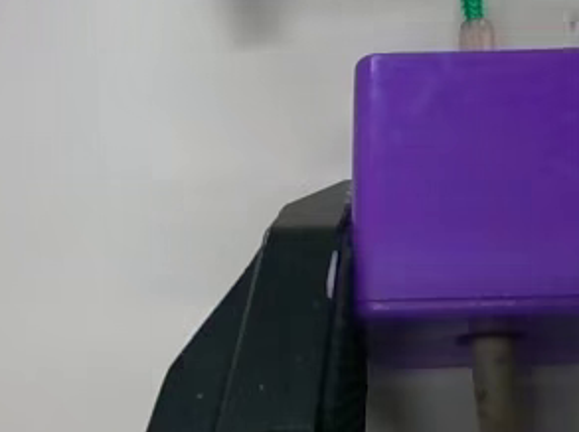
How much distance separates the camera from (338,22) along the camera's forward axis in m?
0.114

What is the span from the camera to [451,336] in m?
0.079

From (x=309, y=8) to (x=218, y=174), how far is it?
1.14 inches

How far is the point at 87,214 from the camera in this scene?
110 mm

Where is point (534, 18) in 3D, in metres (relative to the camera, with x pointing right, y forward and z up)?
(0.036, 0.108, 0.029)

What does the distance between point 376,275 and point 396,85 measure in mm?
21

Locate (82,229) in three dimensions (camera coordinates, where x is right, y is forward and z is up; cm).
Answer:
(-2.7, 10.9, -0.2)

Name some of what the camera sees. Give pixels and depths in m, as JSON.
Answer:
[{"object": "purple block", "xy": [495, 180], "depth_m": 0.074}]

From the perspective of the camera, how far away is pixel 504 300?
7.0 centimetres

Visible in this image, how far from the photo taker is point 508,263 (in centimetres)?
7.1

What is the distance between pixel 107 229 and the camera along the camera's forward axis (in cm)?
10.9

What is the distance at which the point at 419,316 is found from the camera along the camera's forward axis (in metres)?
0.072

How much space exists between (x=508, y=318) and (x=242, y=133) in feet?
0.169

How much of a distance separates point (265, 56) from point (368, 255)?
4.9 centimetres

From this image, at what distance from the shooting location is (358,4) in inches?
4.50
